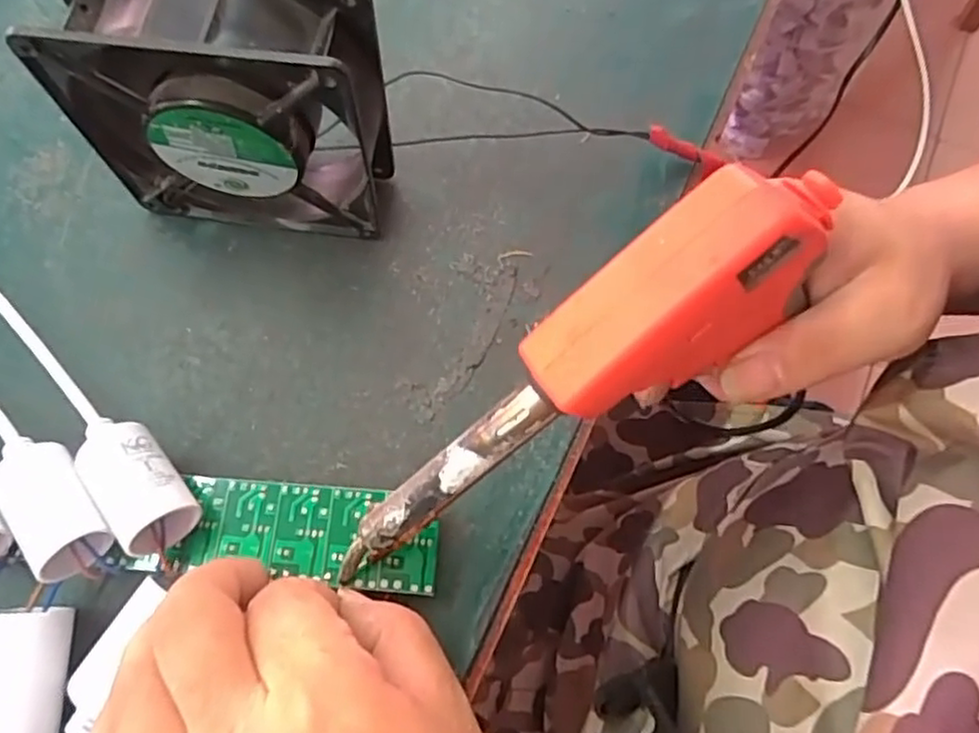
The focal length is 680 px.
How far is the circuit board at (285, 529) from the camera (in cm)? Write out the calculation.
Edge pixels: (166, 551), (435, 583)
Physical span ≈ 10.2 cm
Span in the image = √((435 − 166)² + (583 − 551)²) = 271 px
Distance from the camera = focal length × physical span / span in the image = 680 × 10.2 / 271 = 25.6 cm
